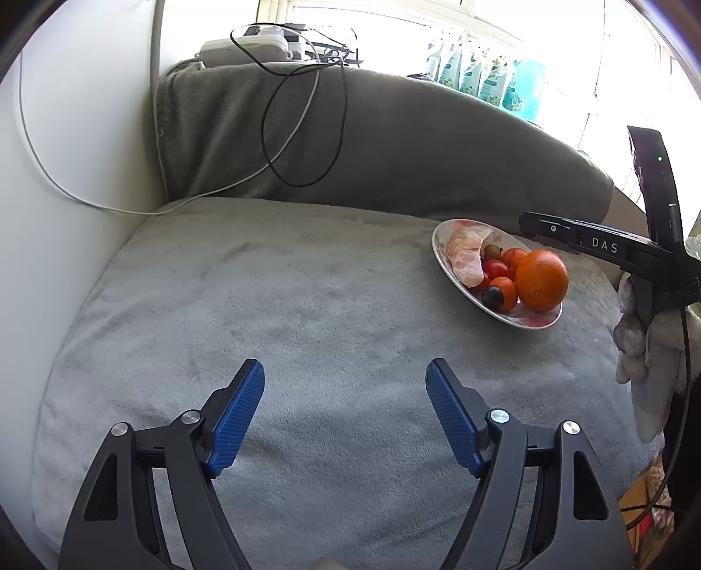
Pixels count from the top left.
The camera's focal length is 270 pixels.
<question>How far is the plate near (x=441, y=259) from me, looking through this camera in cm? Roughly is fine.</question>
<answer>26 centimeters.</answer>
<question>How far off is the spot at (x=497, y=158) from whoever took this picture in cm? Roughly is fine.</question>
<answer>32 centimeters.</answer>
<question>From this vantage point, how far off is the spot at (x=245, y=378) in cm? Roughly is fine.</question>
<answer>10 centimeters.</answer>
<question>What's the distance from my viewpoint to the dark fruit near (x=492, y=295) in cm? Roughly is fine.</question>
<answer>22 centimeters.</answer>
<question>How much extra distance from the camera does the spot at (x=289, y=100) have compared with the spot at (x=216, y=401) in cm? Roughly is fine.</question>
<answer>19 centimeters.</answer>
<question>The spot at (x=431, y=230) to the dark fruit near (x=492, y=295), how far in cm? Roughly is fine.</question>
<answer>15 centimeters.</answer>
